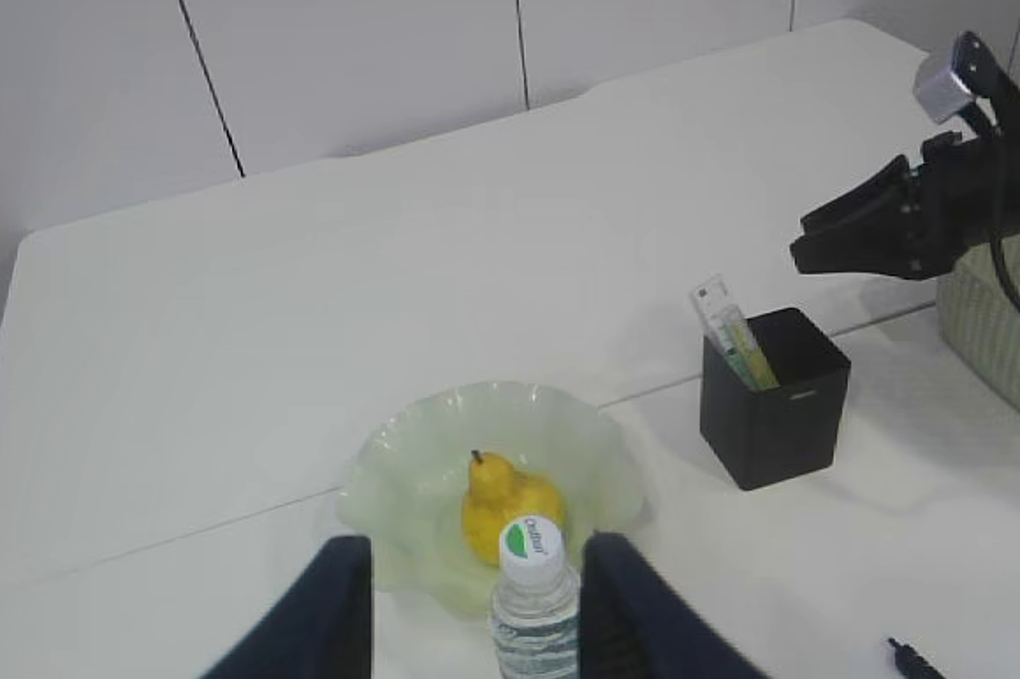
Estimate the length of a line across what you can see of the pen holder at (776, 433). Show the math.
Real size ≈ 11.8 cm
Edges: (700, 419), (849, 375)
Size in pixels = √((849 − 700)² + (419 − 375)²) = 155 px
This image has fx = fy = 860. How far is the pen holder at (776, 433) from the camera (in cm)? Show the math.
Depth = focal length × real size / size in pixels = 860 × 11.8 / 155 = 65.5 cm
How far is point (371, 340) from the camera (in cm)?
85.8
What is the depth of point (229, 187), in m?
1.149
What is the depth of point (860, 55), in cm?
115.0
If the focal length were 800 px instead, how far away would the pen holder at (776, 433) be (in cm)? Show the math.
Depth = focal length × real size / size in pixels = 800 × 11.8 / 155 = 60.9 cm
